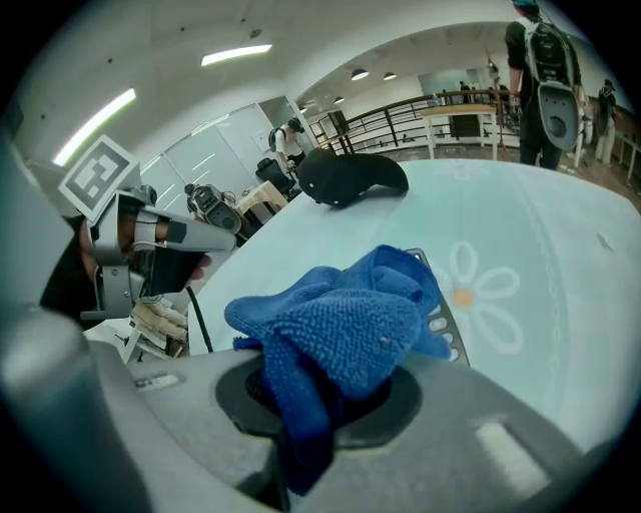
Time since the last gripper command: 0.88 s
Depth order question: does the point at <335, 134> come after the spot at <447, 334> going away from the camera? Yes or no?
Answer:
yes
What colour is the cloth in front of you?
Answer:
Blue
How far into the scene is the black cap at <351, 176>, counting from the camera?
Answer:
Its depth is about 10.7 inches.
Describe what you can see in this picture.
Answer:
A crumpled cloth is at the gripper in front of a pale table with a flower design and a cap on it, while people wearing backpack-like gear stand in a large room behind.
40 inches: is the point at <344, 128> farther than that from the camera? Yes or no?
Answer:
yes
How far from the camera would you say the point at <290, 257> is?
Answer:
About 12.4 inches.
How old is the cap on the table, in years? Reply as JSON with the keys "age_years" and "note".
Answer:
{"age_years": null, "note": "The cap's age can't be told from the photo."}
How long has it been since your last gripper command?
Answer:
It has been 0.88 s since the last gripper command.
